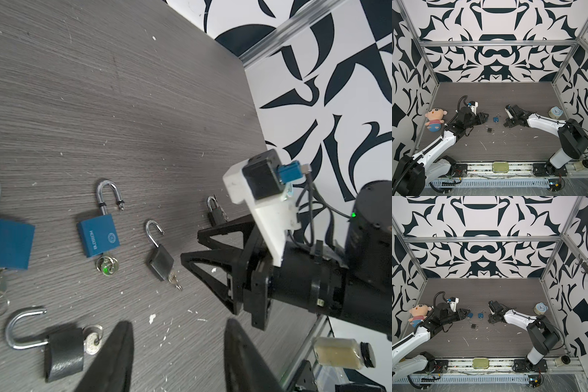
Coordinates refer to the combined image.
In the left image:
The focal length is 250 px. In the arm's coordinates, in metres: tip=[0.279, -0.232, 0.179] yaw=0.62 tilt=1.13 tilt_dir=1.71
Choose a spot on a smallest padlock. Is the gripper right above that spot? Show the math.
Smallest padlock: pixel (213, 213)
Where the gripper would land: (26, 332)
Offset right in the image ~ 0.248 m
Offset up in the image ~ 0.161 m
Image right, in the arm's axes = (cos(yaw), sin(yaw)) = (cos(0.62), sin(0.62)) = (0.814, 0.581)
Image up, in the arm's axes = (-sin(yaw), cos(yaw)) = (-0.581, 0.814)
Move = offset right * image right + offset up * image up = 0.248 * (0.814, 0.581) + 0.161 * (-0.581, 0.814) = (0.108, 0.275) m
Target = tip + move = (0.279, -0.232) + (0.108, 0.275) = (0.387, 0.043) m
Length of the move = sqrt(0.108**2 + 0.275**2) = 0.295 m
Lined up (within 0.02 m)? 0.295 >= 0.02, so no
